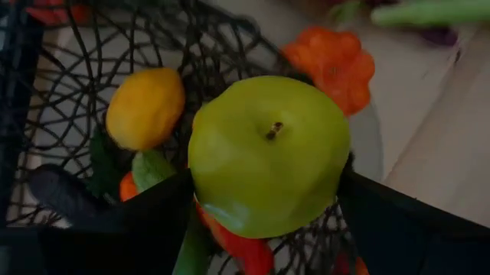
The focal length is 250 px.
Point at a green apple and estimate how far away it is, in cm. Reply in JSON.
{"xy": [268, 153], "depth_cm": 8.9}
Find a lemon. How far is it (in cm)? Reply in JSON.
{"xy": [144, 108], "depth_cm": 20.0}
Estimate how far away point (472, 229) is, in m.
0.060
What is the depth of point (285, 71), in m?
0.193
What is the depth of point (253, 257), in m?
0.202
